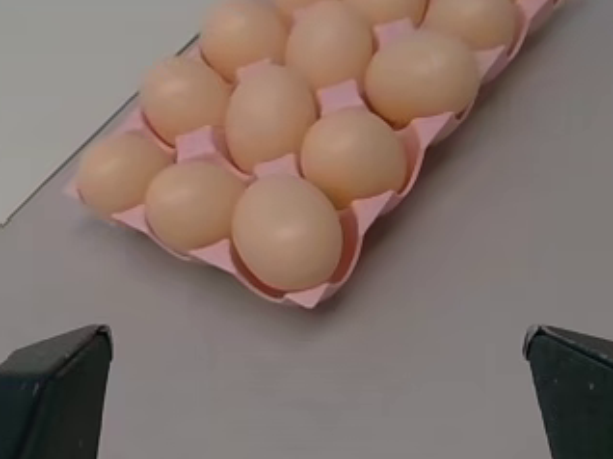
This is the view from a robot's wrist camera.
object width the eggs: 1.6 inches
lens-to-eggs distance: 10.9 inches
